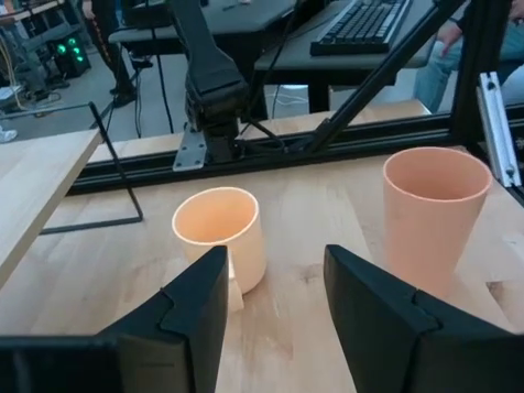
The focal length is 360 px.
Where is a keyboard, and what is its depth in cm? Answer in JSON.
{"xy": [360, 32], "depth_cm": 72.8}
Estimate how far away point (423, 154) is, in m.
0.305
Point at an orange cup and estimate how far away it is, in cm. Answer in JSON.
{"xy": [436, 177], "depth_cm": 30.9}
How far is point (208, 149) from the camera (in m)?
0.566
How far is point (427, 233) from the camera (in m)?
0.275
